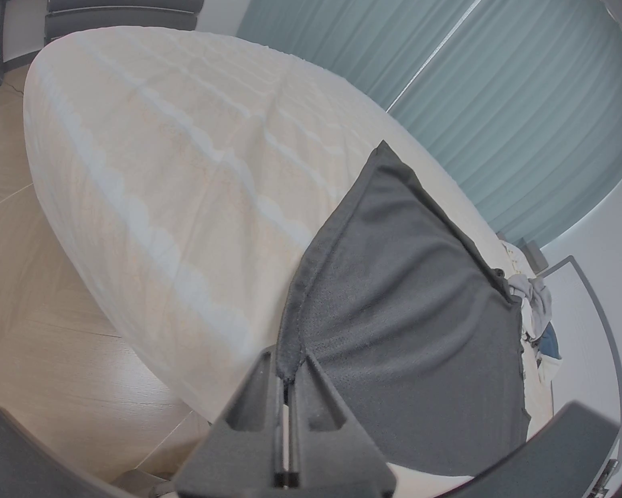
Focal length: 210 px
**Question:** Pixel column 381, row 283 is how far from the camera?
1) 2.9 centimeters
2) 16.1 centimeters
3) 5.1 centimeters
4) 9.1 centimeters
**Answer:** 2

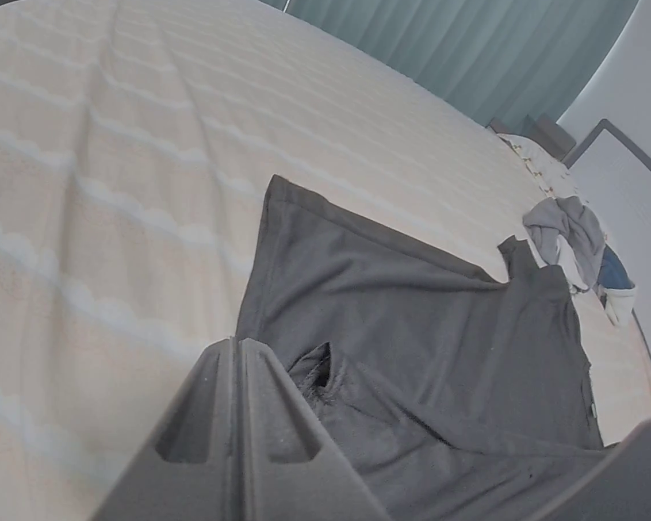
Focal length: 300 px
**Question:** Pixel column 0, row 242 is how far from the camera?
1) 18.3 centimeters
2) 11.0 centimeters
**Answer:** 2

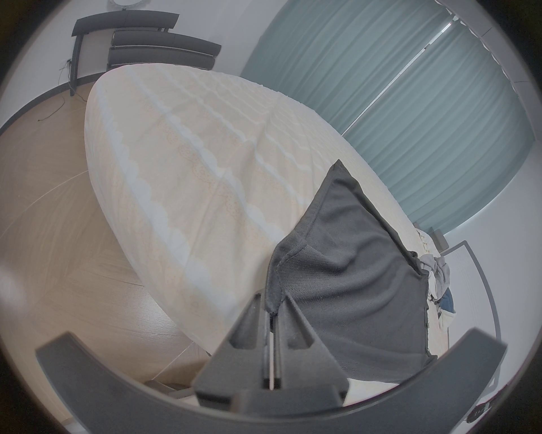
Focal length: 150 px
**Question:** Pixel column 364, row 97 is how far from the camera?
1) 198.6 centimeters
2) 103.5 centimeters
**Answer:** 2

